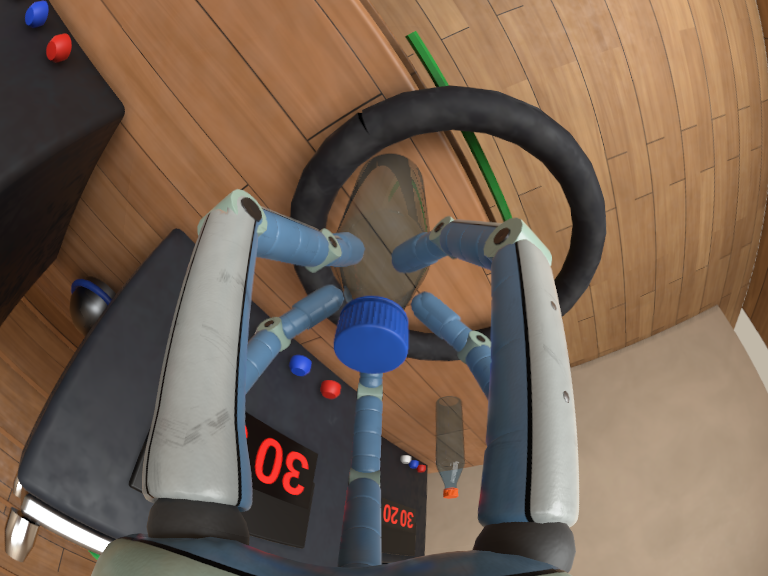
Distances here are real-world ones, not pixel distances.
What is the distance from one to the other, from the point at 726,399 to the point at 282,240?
248.7 cm

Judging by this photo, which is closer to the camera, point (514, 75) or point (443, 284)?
point (443, 284)

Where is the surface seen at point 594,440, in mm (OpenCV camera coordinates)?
(1304, 945, 1633)

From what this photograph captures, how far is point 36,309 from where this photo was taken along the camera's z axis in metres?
1.025

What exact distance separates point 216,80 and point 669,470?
243.1 cm

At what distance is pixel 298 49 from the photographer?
32.8cm

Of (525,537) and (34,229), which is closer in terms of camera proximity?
(525,537)

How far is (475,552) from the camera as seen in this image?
0.029 m

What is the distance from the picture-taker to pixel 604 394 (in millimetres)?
1787

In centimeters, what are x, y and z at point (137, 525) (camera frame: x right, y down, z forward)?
(-31.9, 30.7, 26.9)

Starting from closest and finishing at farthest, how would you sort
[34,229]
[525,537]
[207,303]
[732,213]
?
[525,537] → [207,303] → [34,229] → [732,213]

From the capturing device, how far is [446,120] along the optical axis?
0.334 meters

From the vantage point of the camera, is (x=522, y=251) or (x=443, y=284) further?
(x=443, y=284)

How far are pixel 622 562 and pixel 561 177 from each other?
203.0cm

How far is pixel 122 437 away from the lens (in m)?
0.313

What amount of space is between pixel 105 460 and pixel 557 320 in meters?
0.491

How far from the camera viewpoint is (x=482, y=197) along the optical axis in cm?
50.3

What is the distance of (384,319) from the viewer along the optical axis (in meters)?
0.134

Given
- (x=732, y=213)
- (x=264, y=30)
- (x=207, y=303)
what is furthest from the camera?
(x=732, y=213)

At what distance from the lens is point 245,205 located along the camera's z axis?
0.076 metres

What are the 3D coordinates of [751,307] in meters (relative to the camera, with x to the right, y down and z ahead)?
(2.773, 0.147, 1.405)

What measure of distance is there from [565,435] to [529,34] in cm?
130.3

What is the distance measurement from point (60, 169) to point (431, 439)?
1170 millimetres
